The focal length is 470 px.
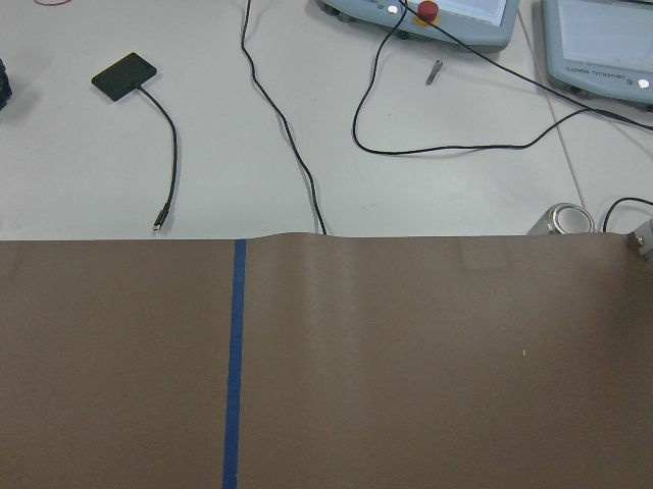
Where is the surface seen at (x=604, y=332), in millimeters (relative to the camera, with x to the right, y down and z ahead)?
(238, 74, 404)

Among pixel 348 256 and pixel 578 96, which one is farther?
pixel 578 96

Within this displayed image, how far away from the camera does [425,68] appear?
68.6 cm

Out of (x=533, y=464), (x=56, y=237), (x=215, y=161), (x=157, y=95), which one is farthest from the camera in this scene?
(x=157, y=95)

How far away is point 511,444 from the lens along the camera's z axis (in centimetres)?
36.1

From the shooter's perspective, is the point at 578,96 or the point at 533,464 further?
the point at 578,96

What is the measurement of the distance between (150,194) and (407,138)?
334 mm

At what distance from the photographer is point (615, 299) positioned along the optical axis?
1.374 feet

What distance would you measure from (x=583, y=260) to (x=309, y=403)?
0.918 feet

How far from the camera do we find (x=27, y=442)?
344 mm

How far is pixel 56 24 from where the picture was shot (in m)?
0.69

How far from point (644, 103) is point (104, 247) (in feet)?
2.38

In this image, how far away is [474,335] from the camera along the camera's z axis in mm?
398

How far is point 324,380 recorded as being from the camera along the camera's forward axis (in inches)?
14.76

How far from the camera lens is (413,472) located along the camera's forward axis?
13.72 inches

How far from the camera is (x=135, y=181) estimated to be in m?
0.57

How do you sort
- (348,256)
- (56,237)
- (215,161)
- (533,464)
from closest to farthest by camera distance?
(533,464) < (348,256) < (56,237) < (215,161)

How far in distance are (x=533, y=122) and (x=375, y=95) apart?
21.9cm

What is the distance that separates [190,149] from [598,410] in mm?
516

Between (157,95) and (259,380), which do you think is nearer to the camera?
(259,380)

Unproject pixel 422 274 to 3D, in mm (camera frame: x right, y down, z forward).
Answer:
(86, 25, 421)

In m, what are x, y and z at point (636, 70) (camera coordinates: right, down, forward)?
(0.433, -0.246, 0.659)

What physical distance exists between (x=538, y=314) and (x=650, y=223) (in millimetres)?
134
